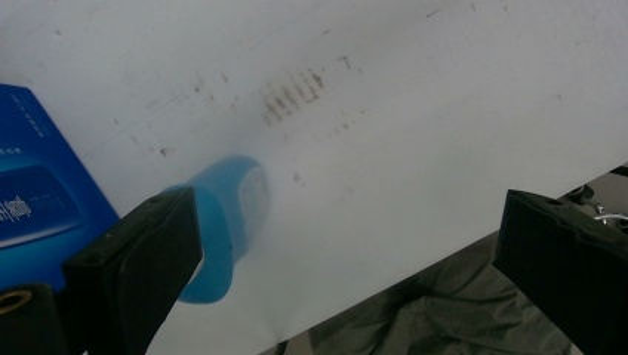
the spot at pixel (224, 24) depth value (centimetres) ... 32
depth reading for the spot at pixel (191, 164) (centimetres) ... 34
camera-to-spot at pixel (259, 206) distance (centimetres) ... 35
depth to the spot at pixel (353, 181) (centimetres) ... 35
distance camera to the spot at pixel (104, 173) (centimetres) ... 35
